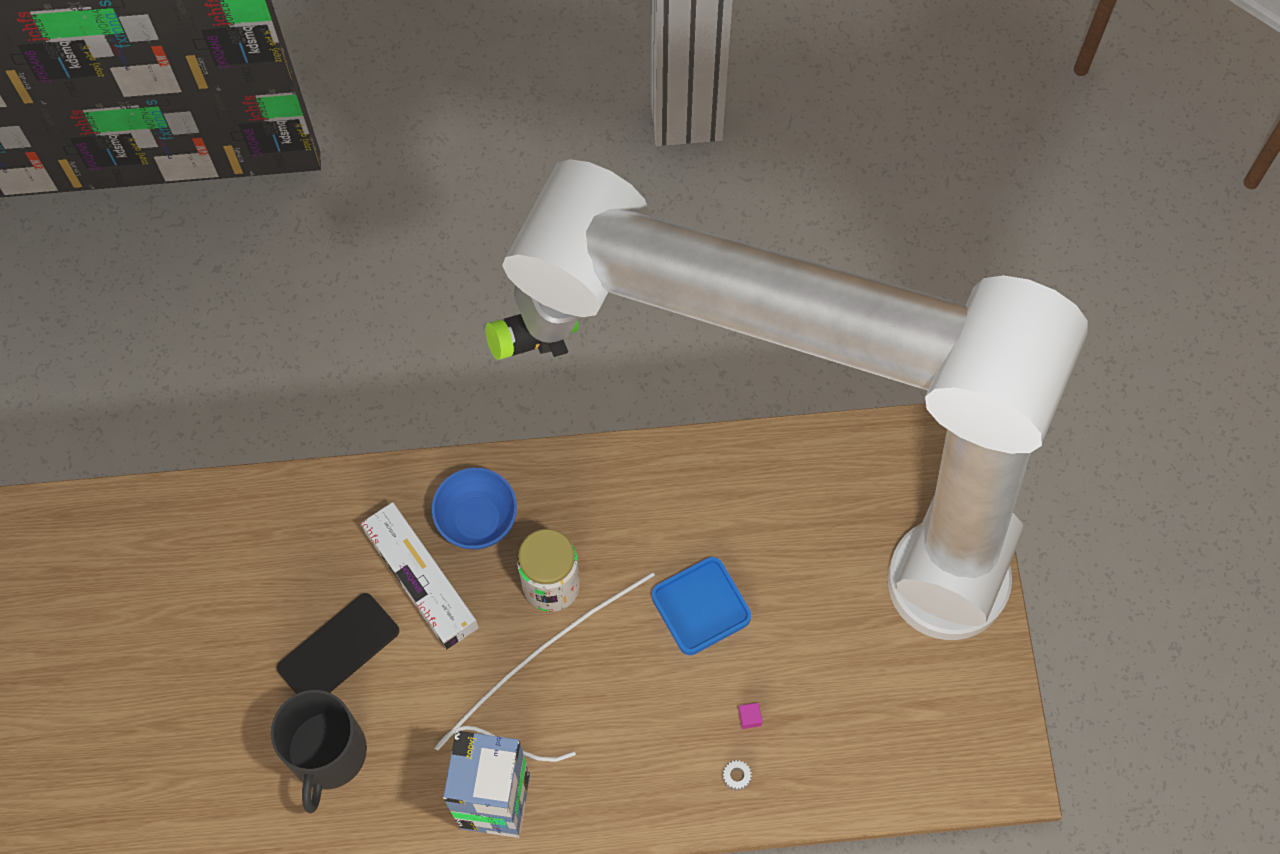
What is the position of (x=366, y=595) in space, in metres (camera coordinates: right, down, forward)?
(-0.326, 0.201, 2.243)

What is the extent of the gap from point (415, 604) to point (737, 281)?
678mm

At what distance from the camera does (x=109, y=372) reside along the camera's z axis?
334.1 cm

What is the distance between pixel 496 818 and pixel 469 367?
1.414 metres

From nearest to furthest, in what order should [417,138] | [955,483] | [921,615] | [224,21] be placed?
1. [955,483]
2. [921,615]
3. [224,21]
4. [417,138]

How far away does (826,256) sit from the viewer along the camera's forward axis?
341.8cm

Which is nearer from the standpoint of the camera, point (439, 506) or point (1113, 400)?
point (439, 506)

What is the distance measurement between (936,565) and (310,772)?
73.2 centimetres

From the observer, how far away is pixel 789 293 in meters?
1.750

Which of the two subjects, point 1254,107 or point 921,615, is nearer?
point 921,615

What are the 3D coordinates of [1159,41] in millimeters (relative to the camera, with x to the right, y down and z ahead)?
(989, -734, 3581)

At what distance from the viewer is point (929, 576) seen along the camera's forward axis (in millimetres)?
2103

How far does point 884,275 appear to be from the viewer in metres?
3.403

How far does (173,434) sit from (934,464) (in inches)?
60.59

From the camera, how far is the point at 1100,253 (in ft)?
11.212

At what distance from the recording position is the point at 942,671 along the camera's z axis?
221.4cm

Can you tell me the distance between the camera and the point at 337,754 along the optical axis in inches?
85.73
